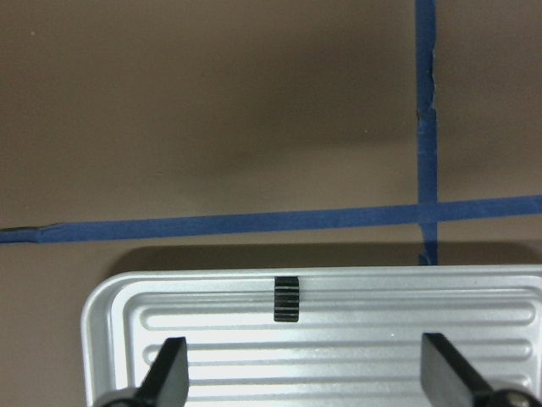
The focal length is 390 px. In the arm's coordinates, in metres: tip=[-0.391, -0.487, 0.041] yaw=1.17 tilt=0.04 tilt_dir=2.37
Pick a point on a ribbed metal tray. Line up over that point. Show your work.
Ribbed metal tray: pixel (351, 351)
Going straight down, the gripper lands at: (296, 319)
Gap right in the image ~ 0.030 m
Gap up in the image ~ -0.024 m
Image right, in the arm's axes = (cos(yaw), sin(yaw)) = (cos(1.17), sin(1.17)) = (0.390, 0.921)
Image up, in the arm's axes = (-sin(yaw), cos(yaw)) = (-0.921, 0.390)
Move = gap right * image right + gap up * image up = 0.030 * (0.390, 0.921) + (-0.024) * (-0.921, 0.390) = (0.034, 0.018) m
Target = tip + move = (-0.391, -0.487) + (0.034, 0.018) = (-0.357, -0.469) m
Distance to move = sqrt(0.034**2 + 0.018**2) = 0.038 m
Lined up before the move (within 0.02 m)? 0.038 >= 0.02, so no
